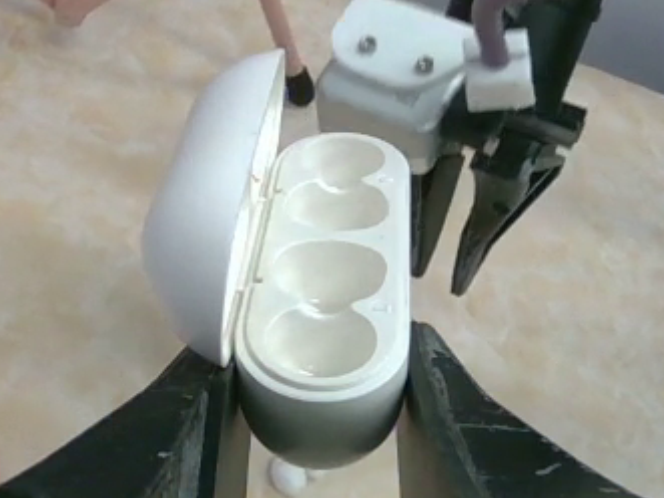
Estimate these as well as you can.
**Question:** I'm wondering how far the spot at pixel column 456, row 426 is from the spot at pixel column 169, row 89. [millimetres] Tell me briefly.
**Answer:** Looks like 535 millimeters.

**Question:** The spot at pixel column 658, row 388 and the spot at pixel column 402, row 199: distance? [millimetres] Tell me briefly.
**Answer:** Close to 443 millimeters.

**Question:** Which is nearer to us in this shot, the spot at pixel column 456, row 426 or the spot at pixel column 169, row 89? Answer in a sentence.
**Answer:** That's the spot at pixel column 456, row 426.

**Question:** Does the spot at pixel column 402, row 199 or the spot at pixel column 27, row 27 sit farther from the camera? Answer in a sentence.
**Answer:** The spot at pixel column 27, row 27 is deeper.

